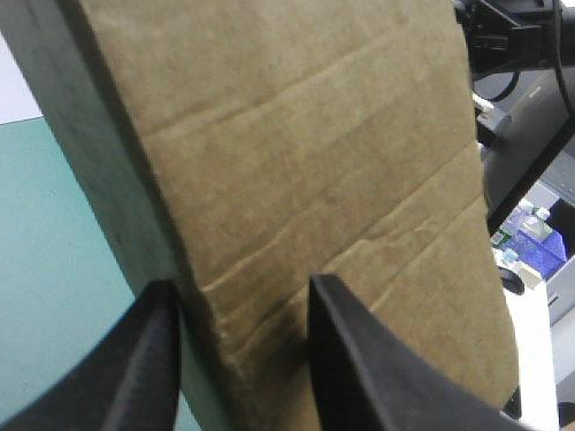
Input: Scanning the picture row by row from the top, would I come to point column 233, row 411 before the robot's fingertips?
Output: no
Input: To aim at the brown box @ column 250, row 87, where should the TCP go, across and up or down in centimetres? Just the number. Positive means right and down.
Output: +0.1, -4.8
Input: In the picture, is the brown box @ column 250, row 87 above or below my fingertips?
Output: above
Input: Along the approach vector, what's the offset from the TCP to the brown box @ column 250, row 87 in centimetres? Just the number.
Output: 0.8
